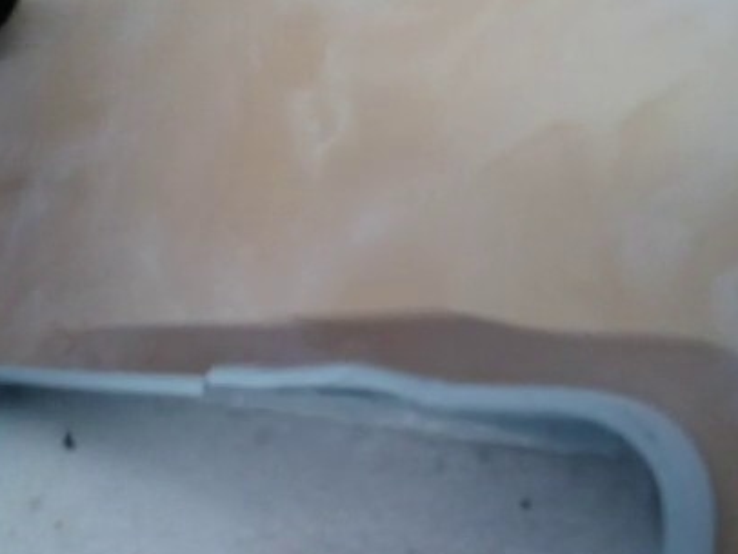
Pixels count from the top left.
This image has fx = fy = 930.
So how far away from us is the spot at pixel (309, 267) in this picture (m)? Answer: 0.142
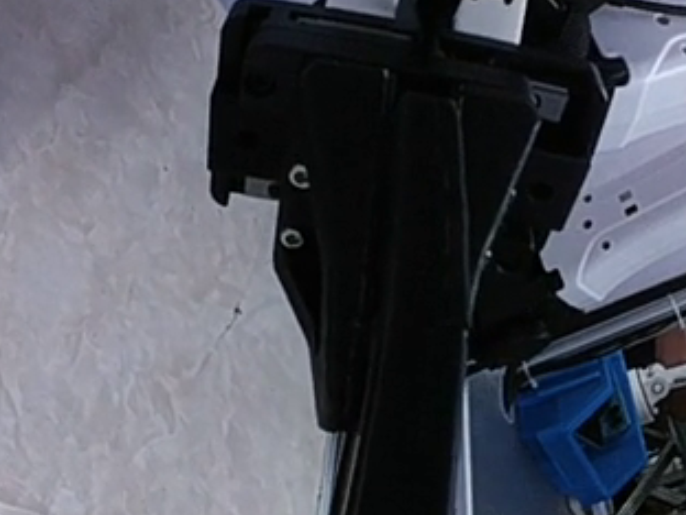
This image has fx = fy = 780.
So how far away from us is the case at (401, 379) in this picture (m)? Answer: 0.101
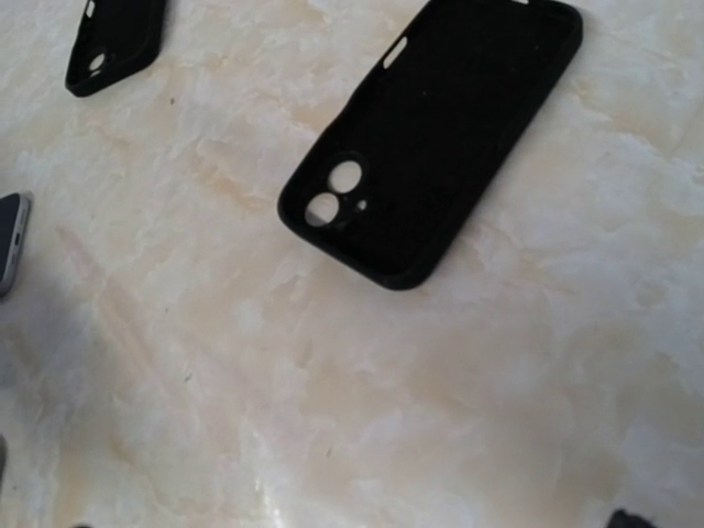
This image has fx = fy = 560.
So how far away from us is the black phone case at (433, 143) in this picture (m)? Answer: 0.230
